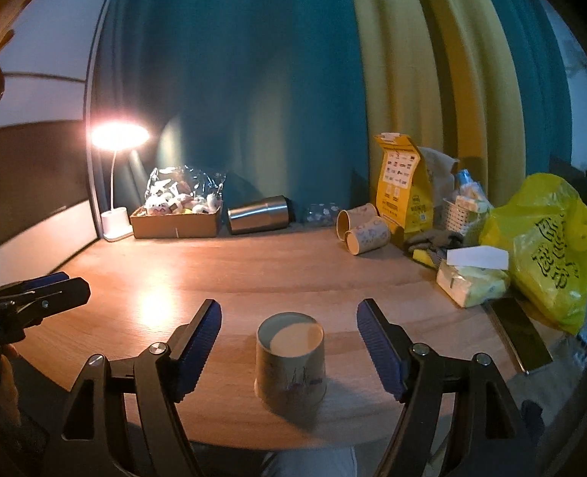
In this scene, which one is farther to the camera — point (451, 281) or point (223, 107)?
point (223, 107)

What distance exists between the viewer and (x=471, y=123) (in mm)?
472

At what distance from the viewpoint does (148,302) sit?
312 millimetres

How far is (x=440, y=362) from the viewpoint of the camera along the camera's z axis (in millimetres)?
62

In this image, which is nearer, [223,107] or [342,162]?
[223,107]

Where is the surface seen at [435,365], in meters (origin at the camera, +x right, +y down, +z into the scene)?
(0.050, 0.044, 0.061)

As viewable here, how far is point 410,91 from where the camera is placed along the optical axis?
0.513m

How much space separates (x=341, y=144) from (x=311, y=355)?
0.596 m

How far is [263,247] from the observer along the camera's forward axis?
1.702 feet

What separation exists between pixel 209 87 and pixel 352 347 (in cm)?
67.3

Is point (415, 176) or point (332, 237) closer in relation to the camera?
point (415, 176)

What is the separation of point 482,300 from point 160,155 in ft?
2.679

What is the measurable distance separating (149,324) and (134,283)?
0.134 m

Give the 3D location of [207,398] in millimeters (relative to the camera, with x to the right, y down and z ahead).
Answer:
(-83, 157, 179)

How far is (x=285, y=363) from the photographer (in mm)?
151

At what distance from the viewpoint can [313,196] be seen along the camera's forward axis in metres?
0.660

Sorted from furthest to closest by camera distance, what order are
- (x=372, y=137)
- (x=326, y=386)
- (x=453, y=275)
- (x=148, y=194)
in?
(x=372, y=137) > (x=148, y=194) > (x=453, y=275) > (x=326, y=386)

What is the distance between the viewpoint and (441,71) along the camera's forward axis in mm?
477

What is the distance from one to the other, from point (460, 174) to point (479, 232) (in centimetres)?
14.3

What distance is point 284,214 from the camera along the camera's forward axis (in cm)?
59.4

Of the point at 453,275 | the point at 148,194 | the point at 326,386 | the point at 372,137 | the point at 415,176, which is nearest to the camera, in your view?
the point at 326,386

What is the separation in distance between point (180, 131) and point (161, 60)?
0.246 metres

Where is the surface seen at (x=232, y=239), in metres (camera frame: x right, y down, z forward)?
(-0.149, 0.001, 0.558)
